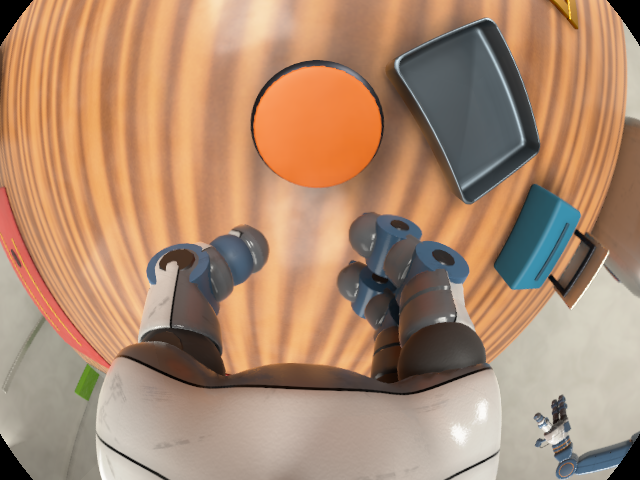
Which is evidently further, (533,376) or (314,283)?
(533,376)

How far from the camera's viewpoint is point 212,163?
16.4cm

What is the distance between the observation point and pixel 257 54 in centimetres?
11.9

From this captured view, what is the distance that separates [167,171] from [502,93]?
1.010 feet

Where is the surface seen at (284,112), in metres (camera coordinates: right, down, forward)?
(-0.016, -0.057, 0.090)

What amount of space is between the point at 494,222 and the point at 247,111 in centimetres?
26.5

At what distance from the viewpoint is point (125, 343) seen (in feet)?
1.168

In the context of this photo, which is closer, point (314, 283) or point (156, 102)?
point (156, 102)

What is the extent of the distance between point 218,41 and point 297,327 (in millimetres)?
316

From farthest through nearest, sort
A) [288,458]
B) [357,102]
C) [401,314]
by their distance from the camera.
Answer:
[357,102], [401,314], [288,458]

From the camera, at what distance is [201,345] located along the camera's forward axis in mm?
51

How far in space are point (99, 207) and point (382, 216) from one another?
303 millimetres

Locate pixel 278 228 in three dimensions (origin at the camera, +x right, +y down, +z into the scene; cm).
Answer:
(-3.7, -1.0, 19.9)

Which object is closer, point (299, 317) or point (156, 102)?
point (156, 102)

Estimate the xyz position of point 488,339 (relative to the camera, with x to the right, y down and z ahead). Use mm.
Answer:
(355, 210, 349)

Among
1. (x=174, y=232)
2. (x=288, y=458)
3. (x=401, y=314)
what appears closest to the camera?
(x=288, y=458)

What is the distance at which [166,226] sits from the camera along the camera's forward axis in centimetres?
19.4

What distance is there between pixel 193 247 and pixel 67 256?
0.418m

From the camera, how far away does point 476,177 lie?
167 mm

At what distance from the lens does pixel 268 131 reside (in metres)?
0.094

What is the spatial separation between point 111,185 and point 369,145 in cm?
25.6

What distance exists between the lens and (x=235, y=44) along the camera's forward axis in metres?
0.113

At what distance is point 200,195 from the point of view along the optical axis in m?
0.178
